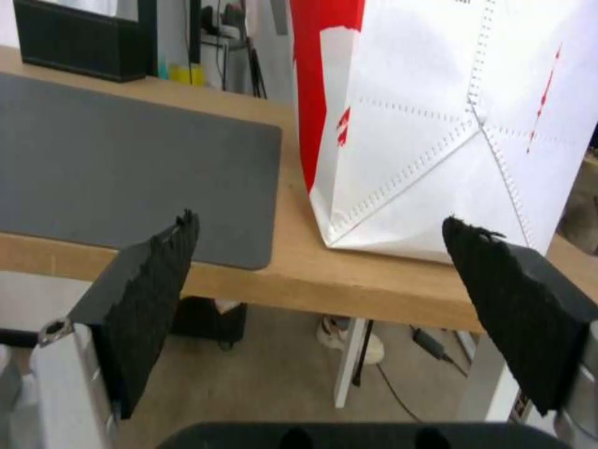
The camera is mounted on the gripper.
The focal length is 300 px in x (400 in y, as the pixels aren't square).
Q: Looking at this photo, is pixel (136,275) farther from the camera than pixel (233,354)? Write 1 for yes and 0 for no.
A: 0
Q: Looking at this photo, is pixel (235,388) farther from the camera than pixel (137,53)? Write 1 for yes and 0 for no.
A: 1
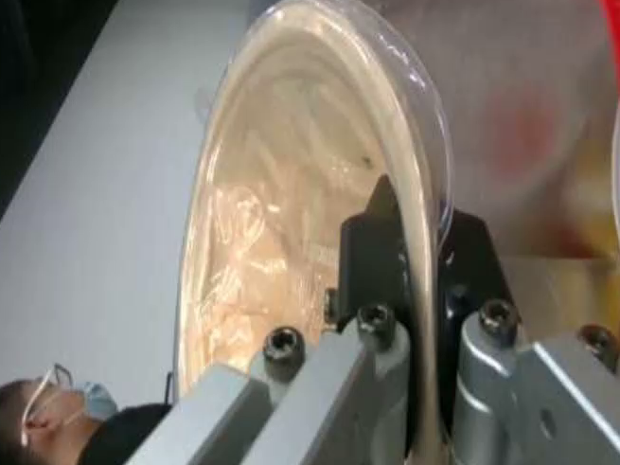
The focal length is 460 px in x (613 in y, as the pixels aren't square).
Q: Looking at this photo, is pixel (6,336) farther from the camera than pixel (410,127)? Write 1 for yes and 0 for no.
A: 1
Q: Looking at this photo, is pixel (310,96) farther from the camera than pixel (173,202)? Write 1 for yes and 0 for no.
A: 0
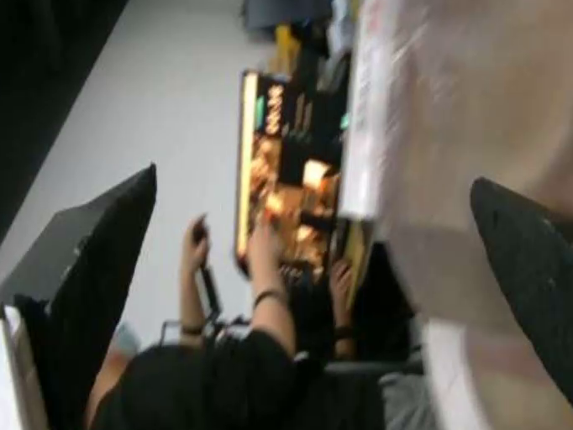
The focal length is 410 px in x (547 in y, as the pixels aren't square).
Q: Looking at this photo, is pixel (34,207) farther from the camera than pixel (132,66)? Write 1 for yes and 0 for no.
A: 0
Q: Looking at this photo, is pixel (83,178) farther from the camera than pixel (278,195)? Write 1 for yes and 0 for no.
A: 1
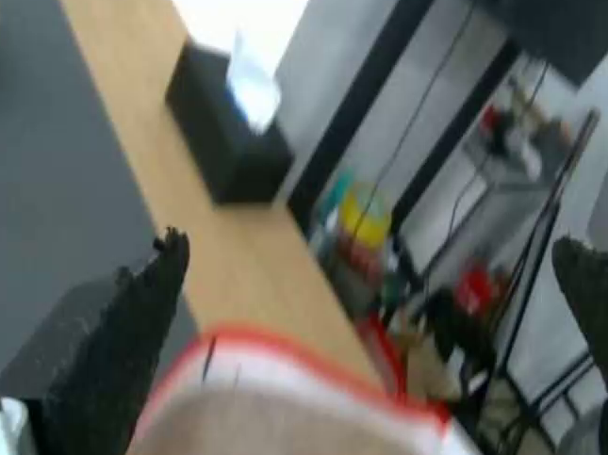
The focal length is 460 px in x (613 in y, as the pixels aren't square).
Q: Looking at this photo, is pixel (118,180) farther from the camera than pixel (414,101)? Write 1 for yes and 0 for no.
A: 0
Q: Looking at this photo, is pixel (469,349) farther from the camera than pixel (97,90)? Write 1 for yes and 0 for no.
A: 1
